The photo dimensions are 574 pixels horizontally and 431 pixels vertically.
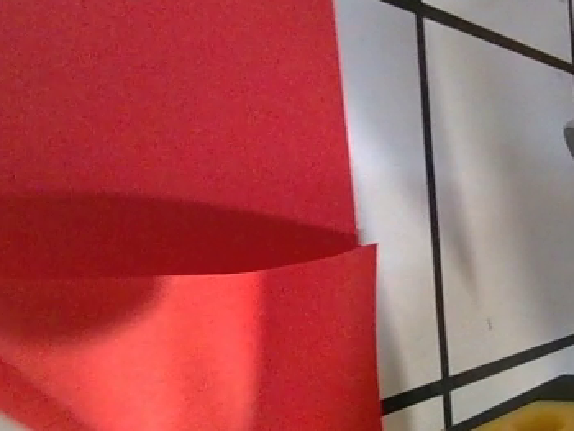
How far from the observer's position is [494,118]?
196 millimetres

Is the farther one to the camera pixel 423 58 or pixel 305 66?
pixel 423 58

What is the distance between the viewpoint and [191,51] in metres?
0.123

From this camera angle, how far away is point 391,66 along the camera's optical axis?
0.163 metres

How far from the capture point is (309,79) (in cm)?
14.2

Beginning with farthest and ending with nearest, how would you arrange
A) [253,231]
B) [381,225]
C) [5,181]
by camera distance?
1. [381,225]
2. [253,231]
3. [5,181]

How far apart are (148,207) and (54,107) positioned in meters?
0.021

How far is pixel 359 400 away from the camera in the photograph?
141mm

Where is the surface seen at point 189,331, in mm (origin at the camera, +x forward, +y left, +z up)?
(113, 17, -20)

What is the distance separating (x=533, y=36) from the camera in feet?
0.717

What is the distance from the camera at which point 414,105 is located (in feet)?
0.550

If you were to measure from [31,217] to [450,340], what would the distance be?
11.2 cm

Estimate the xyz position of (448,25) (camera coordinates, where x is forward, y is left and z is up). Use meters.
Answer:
(0.183, -0.045, 0.053)

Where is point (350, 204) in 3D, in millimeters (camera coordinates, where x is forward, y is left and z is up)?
(147, -14, 2)

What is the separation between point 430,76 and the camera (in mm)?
174

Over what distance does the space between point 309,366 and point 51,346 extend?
53 mm

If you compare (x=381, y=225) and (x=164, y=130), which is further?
(x=381, y=225)

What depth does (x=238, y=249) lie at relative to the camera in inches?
4.91

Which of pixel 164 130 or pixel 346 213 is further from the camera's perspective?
pixel 346 213

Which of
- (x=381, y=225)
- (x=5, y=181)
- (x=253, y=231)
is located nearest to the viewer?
(x=5, y=181)

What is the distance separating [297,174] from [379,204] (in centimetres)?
2.7

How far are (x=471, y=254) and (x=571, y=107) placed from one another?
3.62 inches

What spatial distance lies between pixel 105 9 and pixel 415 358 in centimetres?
10.3
